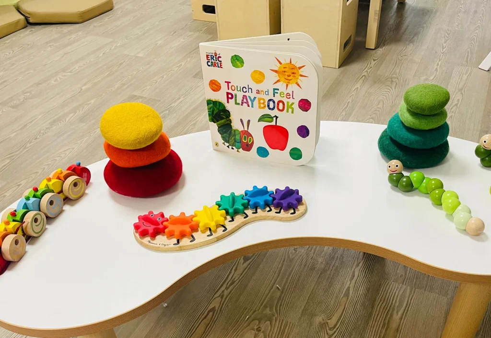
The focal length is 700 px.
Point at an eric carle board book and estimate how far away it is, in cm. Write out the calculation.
Pixel: (264, 96)
Endpoints: (243, 39), (288, 163)
Apparent size = √((288 − 243)² + (163 − 39)²) = 132 px
True size ≈ 28.5 cm
Distance = focal length × true size / apparent size = 700 × 28.5 / 132 = 151.1 cm
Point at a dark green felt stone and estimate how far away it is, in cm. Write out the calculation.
Pixel: (411, 153)
Endpoints: (379, 146), (444, 158)
Apparent size = √((444 − 379)² + (158 − 146)²) = 66 px
True size ≈ 14.3 cm
Distance = focal length × true size / apparent size = 700 × 14.3 / 66 = 151.7 cm
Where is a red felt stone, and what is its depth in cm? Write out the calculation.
Pixel: (144, 176)
Endpoints: (106, 182), (181, 171)
Apparent size = √((181 − 106)² + (182 − 171)²) = 76 px
True size ≈ 16.1 cm
Distance = focal length × true size / apparent size = 700 × 16.1 / 76 = 148.3 cm
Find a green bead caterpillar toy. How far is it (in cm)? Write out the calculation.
Pixel: (436, 197)
Endpoints: (388, 163), (483, 229)
Apparent size = √((483 − 388)² + (229 − 163)²) = 116 px
True size ≈ 23.5 cm
Distance = focal length × true size / apparent size = 700 × 23.5 / 116 = 141.8 cm
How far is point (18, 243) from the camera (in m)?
1.34
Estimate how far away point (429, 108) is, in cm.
143.1
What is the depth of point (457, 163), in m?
1.53
